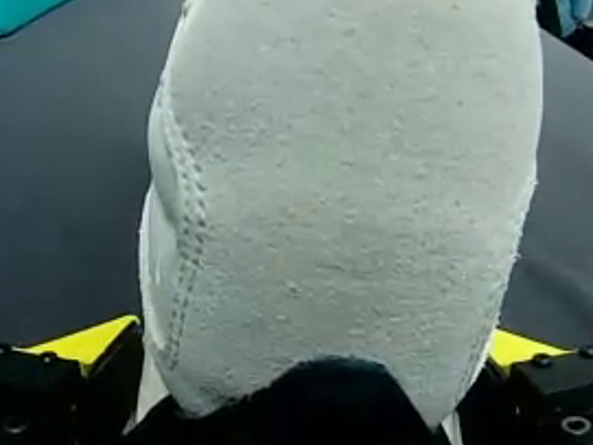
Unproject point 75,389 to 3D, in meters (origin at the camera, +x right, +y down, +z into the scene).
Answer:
(-0.039, 0.031, 0.072)

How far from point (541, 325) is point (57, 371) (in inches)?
6.21

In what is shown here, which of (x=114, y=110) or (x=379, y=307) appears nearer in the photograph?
(x=379, y=307)

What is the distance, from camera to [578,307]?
0.535 ft

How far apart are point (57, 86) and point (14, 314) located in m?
0.18

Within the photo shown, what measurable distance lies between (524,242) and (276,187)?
0.17 m

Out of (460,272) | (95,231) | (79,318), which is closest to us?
(460,272)

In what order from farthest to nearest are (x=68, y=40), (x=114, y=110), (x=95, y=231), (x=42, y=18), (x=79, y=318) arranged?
(x=42, y=18) > (x=68, y=40) > (x=114, y=110) > (x=95, y=231) > (x=79, y=318)

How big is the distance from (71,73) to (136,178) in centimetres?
14.0

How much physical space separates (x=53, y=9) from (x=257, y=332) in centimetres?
47.7

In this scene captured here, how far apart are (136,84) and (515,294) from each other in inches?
9.72

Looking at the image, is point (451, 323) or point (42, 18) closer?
point (451, 323)

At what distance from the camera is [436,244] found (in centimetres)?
6.2

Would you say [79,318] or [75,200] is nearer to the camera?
[79,318]

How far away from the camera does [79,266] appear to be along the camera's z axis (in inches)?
6.05

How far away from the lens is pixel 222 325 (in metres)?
0.07

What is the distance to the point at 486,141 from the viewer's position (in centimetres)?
5.9

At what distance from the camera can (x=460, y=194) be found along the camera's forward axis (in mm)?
60

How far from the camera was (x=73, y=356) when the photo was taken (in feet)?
0.28

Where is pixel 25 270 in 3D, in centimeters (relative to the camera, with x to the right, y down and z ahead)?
(-9.7, 2.1, 14.7)

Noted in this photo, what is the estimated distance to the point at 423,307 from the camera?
6.5cm

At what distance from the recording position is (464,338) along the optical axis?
0.222 ft

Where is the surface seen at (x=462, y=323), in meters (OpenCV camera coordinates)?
(0.025, 0.016, 0.066)
